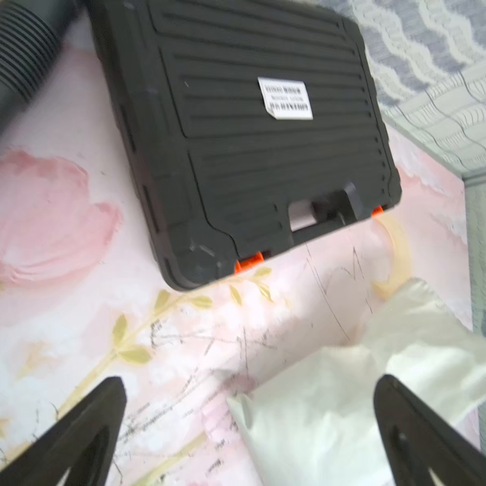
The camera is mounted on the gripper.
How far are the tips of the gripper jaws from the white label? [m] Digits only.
0.290

